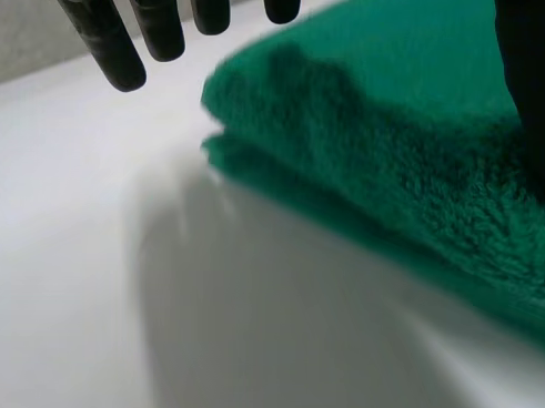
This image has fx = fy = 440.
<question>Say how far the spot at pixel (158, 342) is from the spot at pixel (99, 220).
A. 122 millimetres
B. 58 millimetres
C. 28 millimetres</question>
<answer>A</answer>
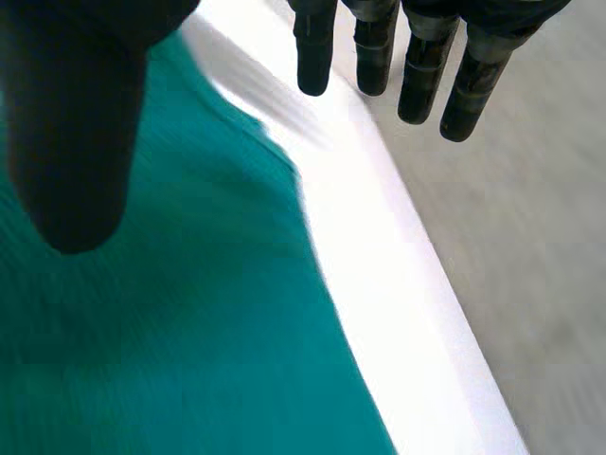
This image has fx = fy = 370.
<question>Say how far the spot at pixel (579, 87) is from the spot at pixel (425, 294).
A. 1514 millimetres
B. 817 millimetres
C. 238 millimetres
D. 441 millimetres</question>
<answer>D</answer>
